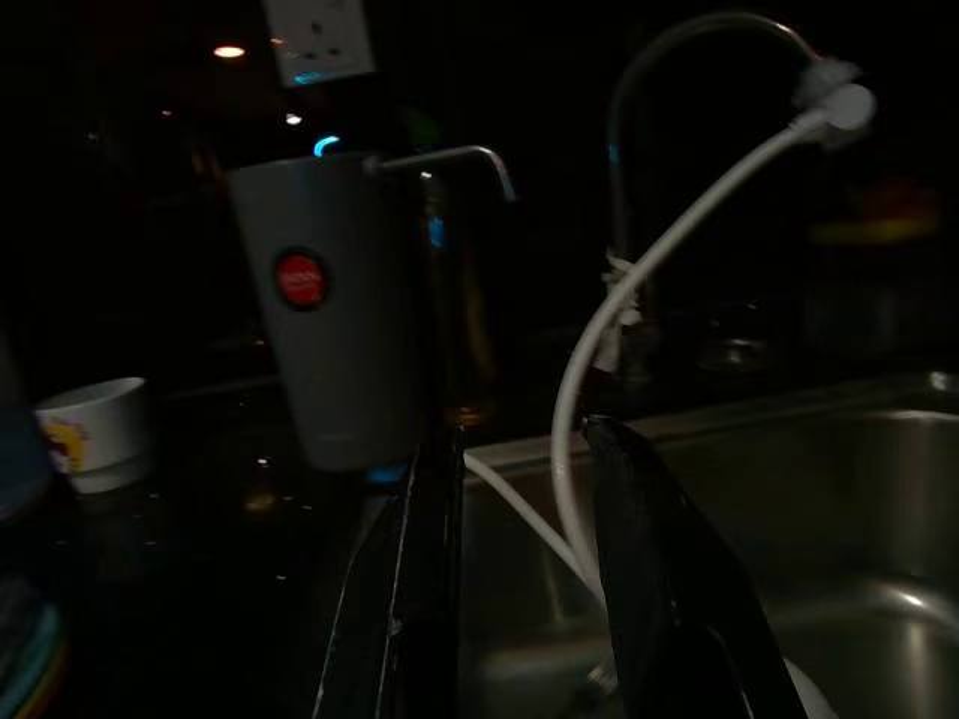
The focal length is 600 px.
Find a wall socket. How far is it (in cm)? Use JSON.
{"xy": [321, 44], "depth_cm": 53.1}
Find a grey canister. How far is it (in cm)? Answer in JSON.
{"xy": [321, 223], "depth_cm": 42.8}
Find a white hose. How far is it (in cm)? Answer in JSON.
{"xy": [811, 120], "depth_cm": 38.7}
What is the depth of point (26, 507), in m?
0.497
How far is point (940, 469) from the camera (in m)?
0.431
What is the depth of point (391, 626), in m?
0.063
